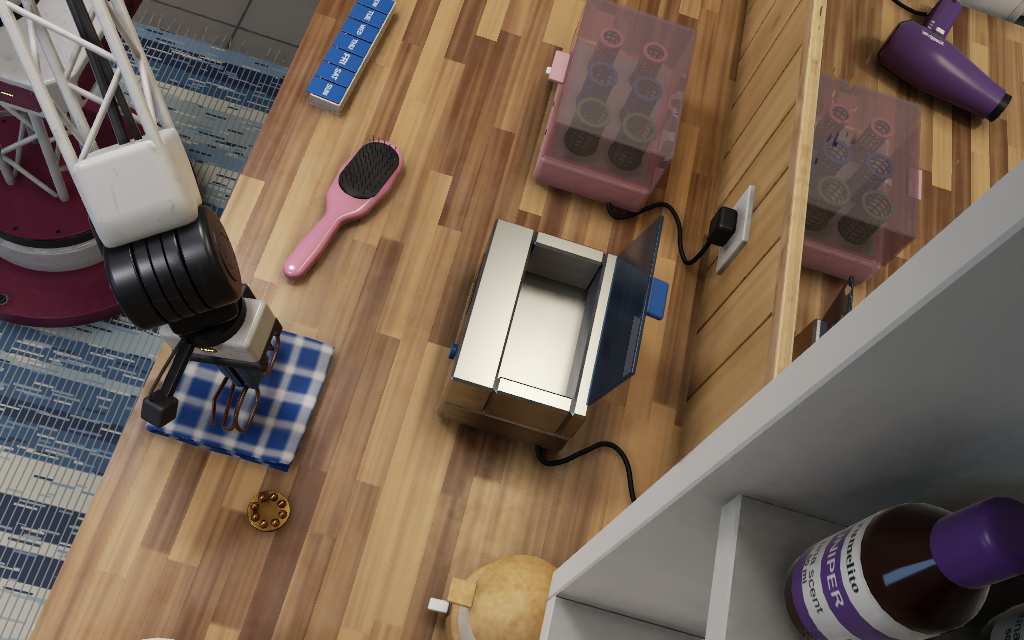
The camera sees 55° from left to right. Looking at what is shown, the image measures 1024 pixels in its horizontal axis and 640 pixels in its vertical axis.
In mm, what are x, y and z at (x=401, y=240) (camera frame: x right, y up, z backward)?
(-136, 98, -1204)

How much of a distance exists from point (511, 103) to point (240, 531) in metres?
0.670

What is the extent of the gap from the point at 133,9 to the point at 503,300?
36.93 inches

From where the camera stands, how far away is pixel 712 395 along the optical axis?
3.583 ft

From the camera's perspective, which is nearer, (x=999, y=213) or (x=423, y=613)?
(x=999, y=213)

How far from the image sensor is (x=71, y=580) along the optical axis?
3.142 ft

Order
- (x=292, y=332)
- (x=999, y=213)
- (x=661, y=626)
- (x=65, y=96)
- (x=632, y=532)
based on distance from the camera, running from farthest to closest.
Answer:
(x=292, y=332) > (x=65, y=96) > (x=661, y=626) > (x=632, y=532) > (x=999, y=213)

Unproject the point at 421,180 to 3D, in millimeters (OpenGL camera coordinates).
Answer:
(-116, 178, -1249)

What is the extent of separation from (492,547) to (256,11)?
1838 millimetres

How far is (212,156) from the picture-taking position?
223.9cm

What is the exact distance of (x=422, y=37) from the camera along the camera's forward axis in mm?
1354

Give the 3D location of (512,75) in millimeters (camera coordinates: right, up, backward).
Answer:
(1, 340, -1357)

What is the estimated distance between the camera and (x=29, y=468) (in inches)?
73.07

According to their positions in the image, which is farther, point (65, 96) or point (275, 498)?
point (275, 498)

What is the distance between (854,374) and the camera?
0.815ft

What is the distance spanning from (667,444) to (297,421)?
1.409 feet

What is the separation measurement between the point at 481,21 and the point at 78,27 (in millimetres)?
697

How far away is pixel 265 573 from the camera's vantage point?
99.8cm

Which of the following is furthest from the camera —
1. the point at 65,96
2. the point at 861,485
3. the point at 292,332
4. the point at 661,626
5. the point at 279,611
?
the point at 292,332

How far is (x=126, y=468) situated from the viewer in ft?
3.332

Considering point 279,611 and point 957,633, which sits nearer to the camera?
point 957,633

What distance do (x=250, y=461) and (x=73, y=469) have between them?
39.67 inches

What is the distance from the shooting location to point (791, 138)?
1.091 meters
